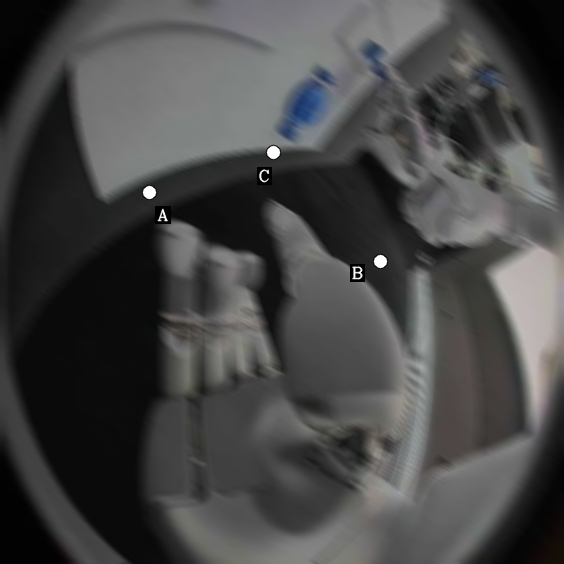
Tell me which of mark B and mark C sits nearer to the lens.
Mark C
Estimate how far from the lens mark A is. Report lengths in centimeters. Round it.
About 14 cm
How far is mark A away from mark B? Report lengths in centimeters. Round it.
About 171 cm
